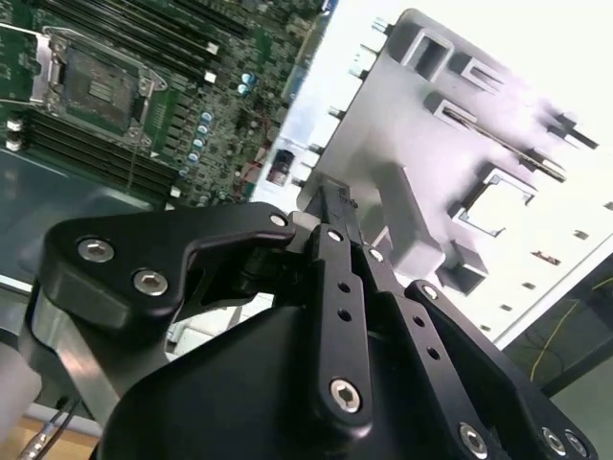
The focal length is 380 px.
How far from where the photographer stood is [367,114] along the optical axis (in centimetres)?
34.2

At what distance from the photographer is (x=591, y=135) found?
0.320 metres

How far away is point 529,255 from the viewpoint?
0.422 meters

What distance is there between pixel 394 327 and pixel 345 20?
0.130 metres

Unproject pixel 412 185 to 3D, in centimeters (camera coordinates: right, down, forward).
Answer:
(10.6, -4.1, 37.6)

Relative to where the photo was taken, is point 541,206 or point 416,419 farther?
point 541,206

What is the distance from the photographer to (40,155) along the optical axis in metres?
0.359

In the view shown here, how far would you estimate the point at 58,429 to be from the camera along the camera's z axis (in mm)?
472

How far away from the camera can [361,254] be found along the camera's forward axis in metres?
0.128

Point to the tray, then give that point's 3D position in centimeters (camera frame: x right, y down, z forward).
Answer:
(412,115), at (9.6, -10.0, 34.0)

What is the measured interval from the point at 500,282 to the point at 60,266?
1.537 ft

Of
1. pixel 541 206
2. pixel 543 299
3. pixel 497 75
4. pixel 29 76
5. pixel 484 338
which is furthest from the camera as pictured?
pixel 543 299

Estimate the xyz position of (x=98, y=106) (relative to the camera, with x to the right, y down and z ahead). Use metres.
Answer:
(-0.183, -0.106, 0.332)

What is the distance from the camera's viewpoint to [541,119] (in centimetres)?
33.7

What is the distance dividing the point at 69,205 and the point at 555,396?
2211mm

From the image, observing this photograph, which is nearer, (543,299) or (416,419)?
(416,419)

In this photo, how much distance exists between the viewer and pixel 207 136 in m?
0.346

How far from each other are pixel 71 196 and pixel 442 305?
1.142 ft
